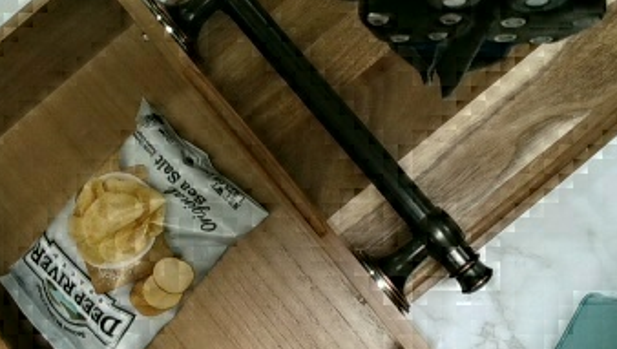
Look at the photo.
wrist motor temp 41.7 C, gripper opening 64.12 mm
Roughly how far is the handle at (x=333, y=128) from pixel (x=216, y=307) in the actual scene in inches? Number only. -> 6.3
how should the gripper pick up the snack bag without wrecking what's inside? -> Pinch an edge seam, gently
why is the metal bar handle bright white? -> It isn't white, the bar handle is dark, close to black.
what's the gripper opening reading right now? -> 64.12 mm
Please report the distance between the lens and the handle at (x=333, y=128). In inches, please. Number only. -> 15.0
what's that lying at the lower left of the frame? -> That's a bag of Deep River sea salt chips.
